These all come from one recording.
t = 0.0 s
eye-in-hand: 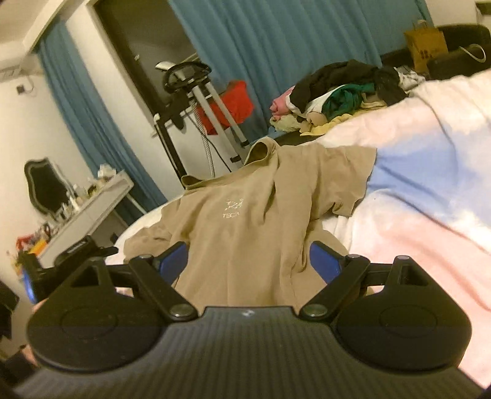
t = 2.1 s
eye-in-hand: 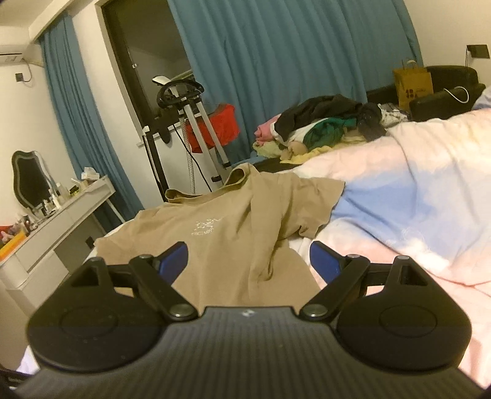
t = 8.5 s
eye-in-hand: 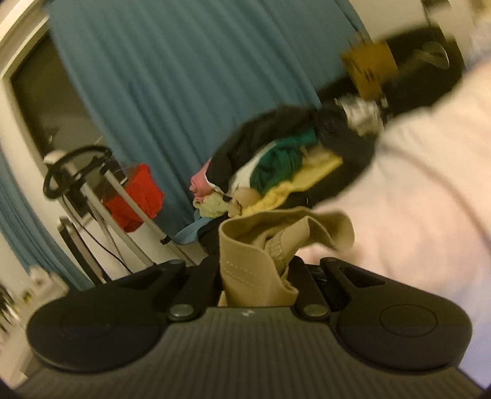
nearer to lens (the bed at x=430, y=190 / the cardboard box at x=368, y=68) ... bed
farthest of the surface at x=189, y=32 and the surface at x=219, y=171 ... surface at x=189, y=32
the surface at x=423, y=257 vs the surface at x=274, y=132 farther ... surface at x=274, y=132
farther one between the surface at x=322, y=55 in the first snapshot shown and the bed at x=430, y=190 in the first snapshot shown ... surface at x=322, y=55 in the first snapshot shown
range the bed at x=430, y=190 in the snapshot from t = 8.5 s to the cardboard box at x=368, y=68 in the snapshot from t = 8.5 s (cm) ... 108.0
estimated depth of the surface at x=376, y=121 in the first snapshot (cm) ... 44.0
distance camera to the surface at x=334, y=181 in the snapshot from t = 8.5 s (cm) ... 68.8
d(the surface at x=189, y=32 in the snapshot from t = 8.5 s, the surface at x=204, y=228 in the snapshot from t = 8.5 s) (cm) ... 101.8
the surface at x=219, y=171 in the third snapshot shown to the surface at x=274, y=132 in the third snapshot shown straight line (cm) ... 24.7
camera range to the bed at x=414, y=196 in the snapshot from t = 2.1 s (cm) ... 32.4
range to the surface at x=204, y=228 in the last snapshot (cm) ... 93.5
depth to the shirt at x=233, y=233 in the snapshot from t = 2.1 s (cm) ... 41.4
